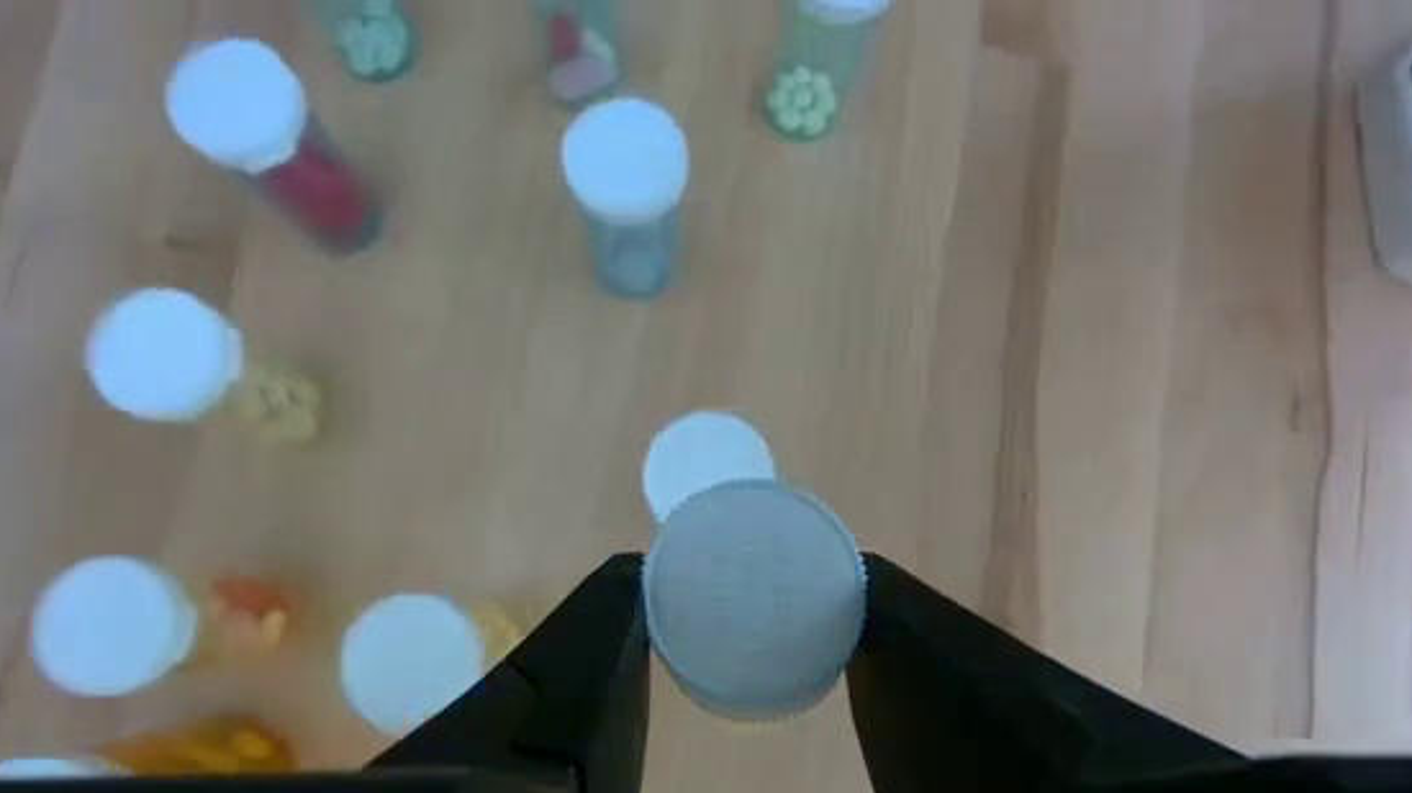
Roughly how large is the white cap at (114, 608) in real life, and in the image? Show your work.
True span ≈ 2.5 cm
Edge pixels: (114, 558), (114, 694)
Span in pixels = 694 − 558 = 136 px
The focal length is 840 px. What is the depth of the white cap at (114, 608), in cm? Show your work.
Distance from the camera = focal length × true span ÷ span in pixels = 840 × 2.5 ÷ 136 = 15.4 cm
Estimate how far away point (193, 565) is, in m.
0.218
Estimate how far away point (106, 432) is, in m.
0.266
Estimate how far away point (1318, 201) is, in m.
0.288
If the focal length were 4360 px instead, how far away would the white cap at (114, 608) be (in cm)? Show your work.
Distance from the camera = focal length × true span ÷ span in pixels = 4360 × 2.5 ÷ 136 = 80.1 cm
